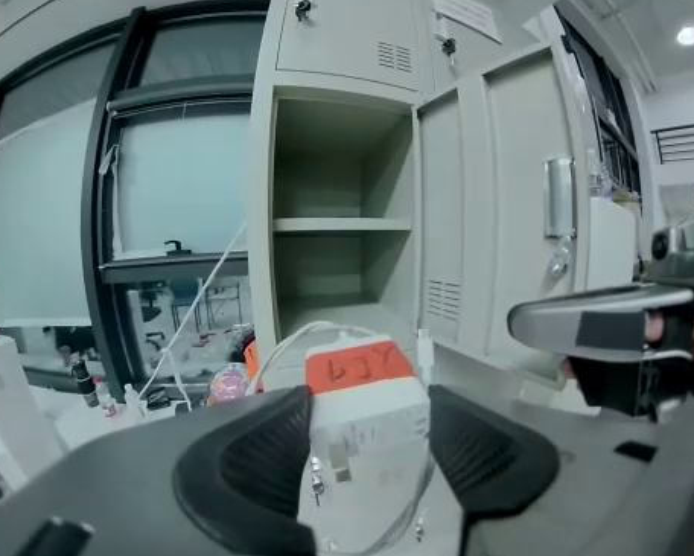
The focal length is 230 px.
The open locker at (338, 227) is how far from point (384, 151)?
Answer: 29.4cm
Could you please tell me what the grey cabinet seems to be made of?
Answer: Painted metal
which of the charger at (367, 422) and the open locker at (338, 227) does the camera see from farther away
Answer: the open locker
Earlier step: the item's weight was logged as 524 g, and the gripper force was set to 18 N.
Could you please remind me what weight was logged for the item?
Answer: 524 g
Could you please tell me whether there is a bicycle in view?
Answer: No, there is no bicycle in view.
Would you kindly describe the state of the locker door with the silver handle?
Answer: The locker door is open.
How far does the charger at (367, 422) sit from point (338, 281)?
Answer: 69.8cm
